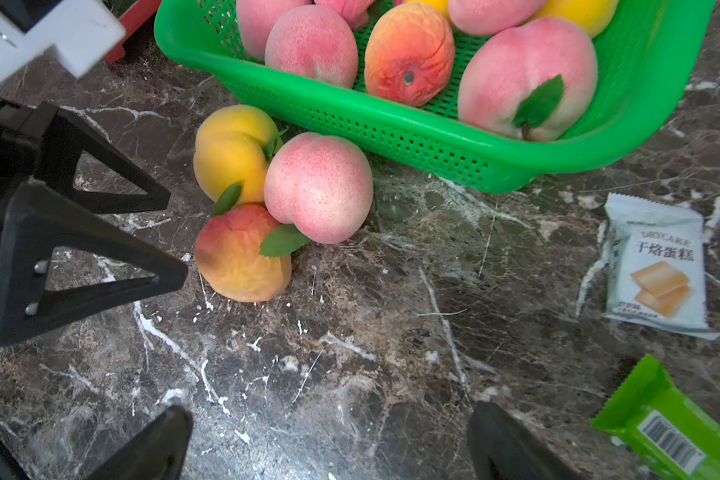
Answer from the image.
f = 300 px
Query: Is the pale packet at pixel (655,296)'s pixel column index in the image higher than the pink peach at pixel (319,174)'s?
Result: Yes
Query: If this image had been mistakenly mirrored left-to-right, on which side of the green snack packet at pixel (649,414) would the pink peach appear, left or right?
Result: Right
Query: Suppose a robot drags the bright green perforated plastic basket at pixel (649,43) a little to the right. Relative to the image, is that away from the centre or toward the centre?
Result: Away from the centre
Query: Printing this photo line by line beginning at the top, would the green snack packet at pixel (649,414) start printing earlier than the pink peach?
Result: No
